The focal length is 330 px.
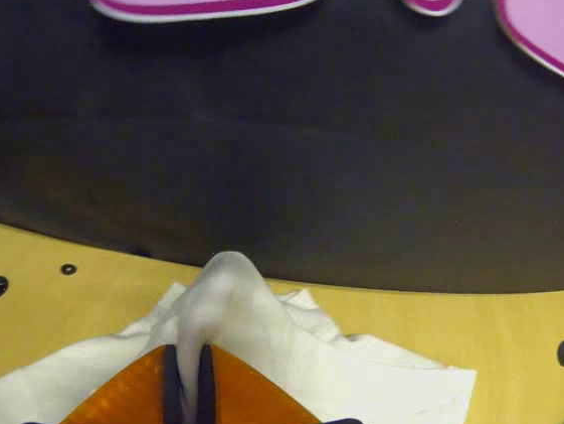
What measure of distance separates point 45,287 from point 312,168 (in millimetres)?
378

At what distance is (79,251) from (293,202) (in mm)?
333

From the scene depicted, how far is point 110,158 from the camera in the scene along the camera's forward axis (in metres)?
0.235

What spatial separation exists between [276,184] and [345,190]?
0.056 metres

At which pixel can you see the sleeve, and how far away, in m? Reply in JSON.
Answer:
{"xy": [224, 302], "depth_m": 0.162}

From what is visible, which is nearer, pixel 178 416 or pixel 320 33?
pixel 178 416

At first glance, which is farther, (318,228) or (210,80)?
(318,228)

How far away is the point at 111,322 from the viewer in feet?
1.051

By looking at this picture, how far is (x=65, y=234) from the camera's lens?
1.209 ft

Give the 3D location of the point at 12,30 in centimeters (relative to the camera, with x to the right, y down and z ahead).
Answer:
(-16.5, -14.3, 12.7)

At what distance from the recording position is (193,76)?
175 mm

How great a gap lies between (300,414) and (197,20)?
0.661 ft

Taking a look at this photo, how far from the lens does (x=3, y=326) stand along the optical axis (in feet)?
0.880

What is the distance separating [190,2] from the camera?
0.126 meters

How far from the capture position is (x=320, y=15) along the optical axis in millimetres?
143

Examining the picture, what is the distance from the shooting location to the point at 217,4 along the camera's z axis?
12.7 centimetres

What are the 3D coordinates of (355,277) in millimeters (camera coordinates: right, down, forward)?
(93, 87, 382)
